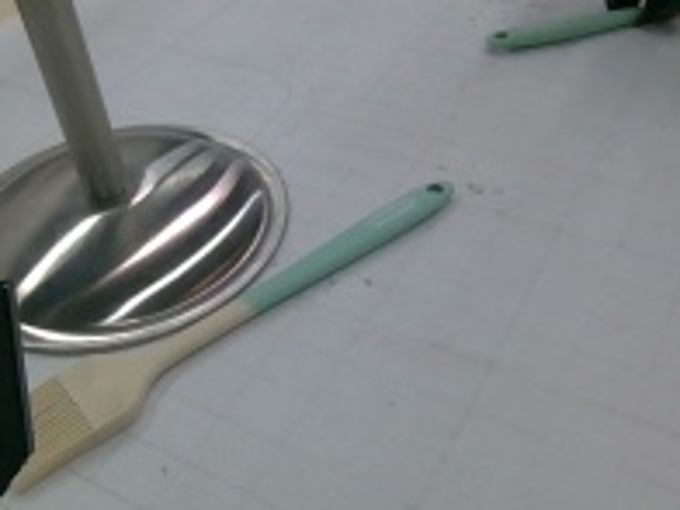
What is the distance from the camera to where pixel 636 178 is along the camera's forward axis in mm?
330

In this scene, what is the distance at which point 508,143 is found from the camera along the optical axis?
354 millimetres

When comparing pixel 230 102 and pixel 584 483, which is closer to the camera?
pixel 584 483

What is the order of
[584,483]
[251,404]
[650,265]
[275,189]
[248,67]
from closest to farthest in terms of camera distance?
[584,483]
[251,404]
[650,265]
[275,189]
[248,67]

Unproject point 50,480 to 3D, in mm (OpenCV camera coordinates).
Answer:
(-91, 71, 231)

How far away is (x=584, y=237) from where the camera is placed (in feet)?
0.997

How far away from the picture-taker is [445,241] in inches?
12.07

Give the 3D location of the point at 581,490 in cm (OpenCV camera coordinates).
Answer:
(7.0, 6.9, 22.2)

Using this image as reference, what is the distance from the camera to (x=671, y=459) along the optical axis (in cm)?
22.8

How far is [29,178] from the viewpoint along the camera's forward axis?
33.8 centimetres

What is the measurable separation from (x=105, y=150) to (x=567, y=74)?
0.791 ft

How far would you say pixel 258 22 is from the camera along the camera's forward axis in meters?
0.465

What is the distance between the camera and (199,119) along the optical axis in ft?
1.262

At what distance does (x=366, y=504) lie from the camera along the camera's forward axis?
221 millimetres

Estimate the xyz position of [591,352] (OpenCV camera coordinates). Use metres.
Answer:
(0.086, 0.033, 0.261)

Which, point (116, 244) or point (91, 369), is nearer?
point (91, 369)

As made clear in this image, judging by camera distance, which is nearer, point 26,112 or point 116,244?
point 116,244

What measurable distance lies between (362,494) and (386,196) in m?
0.145

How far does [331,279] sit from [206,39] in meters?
0.224

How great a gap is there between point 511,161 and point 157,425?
196 millimetres

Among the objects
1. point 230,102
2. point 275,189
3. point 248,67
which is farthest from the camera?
point 248,67

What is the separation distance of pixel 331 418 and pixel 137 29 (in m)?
0.319

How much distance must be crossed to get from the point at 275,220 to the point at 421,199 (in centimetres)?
6.1
